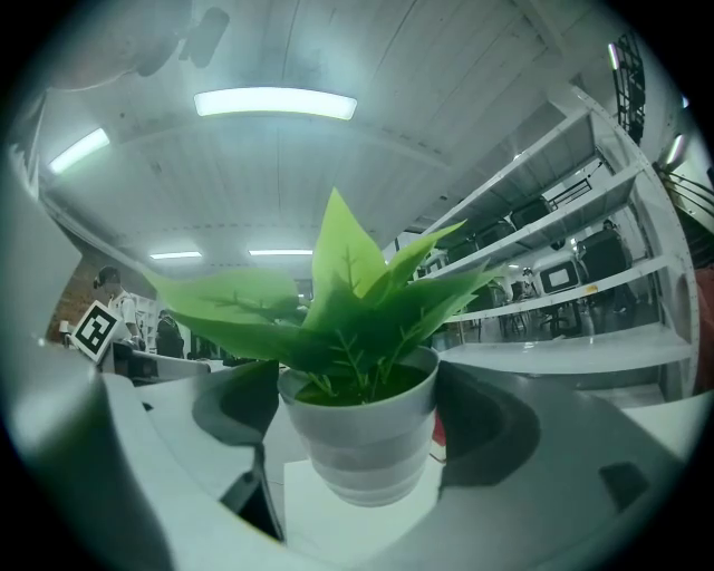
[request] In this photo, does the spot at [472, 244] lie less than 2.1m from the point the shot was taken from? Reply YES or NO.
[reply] YES
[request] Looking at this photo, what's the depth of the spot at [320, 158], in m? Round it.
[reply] I'd estimate 1.62m.
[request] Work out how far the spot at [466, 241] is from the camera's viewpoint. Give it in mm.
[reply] I'd say 1232mm.
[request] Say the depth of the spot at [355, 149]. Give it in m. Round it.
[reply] 1.56m from the camera.
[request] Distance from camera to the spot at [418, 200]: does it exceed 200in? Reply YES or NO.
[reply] NO
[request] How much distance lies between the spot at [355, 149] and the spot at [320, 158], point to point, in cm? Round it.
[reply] I get 40cm.
